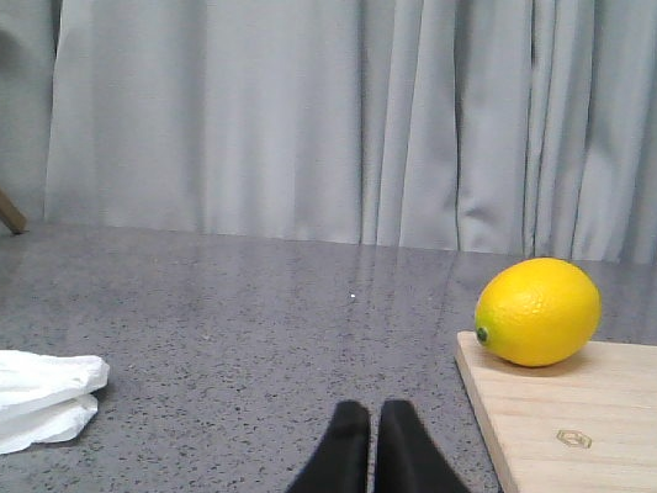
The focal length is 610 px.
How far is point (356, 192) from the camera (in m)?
0.735
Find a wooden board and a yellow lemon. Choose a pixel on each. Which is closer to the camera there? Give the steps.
Wooden board: at (628, 449), depth ~ 30.6 cm
Yellow lemon: at (540, 308), depth ~ 36.0 cm
Depths: 30.6 < 36.0
Closer: wooden board
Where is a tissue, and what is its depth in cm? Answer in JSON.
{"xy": [36, 399], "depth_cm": 30.7}
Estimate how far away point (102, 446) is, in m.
0.304
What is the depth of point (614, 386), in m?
0.374
